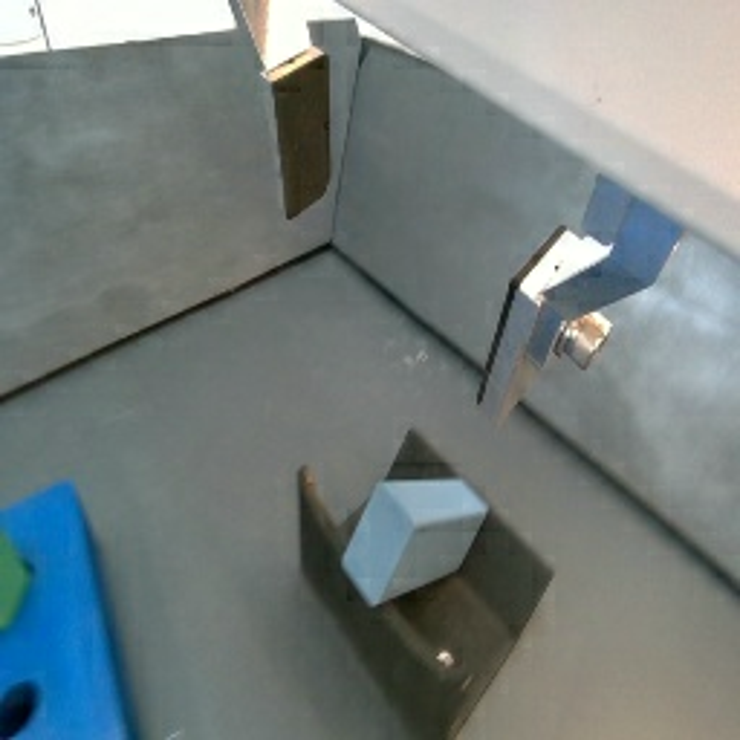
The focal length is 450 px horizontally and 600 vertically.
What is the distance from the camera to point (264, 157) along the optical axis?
1.681 feet

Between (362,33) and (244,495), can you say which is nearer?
(244,495)

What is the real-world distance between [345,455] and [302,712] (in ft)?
0.488

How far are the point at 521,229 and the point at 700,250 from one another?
144mm

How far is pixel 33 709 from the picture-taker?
0.209m

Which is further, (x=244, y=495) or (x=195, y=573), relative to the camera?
(x=244, y=495)

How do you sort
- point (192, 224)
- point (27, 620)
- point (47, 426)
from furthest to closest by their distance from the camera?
1. point (192, 224)
2. point (47, 426)
3. point (27, 620)

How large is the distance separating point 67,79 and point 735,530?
613 mm

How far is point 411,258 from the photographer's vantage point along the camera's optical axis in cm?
49.2

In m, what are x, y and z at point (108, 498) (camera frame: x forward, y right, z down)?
(0.326, -0.184, 0.068)

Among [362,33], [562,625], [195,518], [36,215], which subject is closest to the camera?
[562,625]

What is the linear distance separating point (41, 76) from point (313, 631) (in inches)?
16.79

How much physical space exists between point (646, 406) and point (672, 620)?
0.121 metres

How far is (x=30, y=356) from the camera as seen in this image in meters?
0.382

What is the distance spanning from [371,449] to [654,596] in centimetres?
21.5

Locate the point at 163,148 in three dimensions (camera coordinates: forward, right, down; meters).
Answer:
(0.452, -0.199, -0.170)

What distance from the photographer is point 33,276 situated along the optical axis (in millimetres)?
386

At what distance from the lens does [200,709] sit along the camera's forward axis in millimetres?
248

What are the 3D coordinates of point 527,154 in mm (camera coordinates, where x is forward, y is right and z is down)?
(449, 166, -164)

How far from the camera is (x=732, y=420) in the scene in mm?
330

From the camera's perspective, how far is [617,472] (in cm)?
35.9

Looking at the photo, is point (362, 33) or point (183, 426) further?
point (362, 33)

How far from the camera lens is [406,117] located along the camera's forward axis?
0.534 meters
